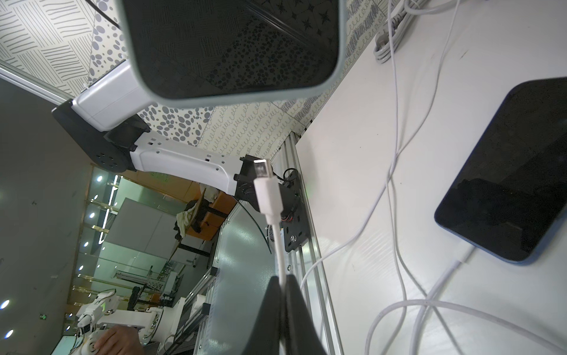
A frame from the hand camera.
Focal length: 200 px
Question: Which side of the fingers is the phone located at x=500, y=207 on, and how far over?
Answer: Right by 18.4 centimetres

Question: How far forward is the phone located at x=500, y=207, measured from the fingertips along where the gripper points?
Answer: Approximately 7.5 centimetres

